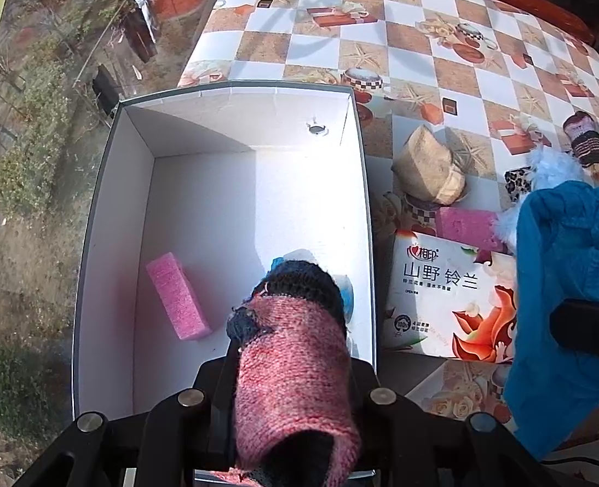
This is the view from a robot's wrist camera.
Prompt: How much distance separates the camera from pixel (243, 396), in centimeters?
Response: 7.0

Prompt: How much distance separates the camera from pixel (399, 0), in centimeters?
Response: 42.5

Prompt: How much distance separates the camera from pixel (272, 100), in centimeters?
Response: 27.0

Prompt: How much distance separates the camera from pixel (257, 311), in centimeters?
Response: 8.6

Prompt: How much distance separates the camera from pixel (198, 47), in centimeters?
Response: 38.8

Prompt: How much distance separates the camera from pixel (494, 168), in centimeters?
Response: 34.2

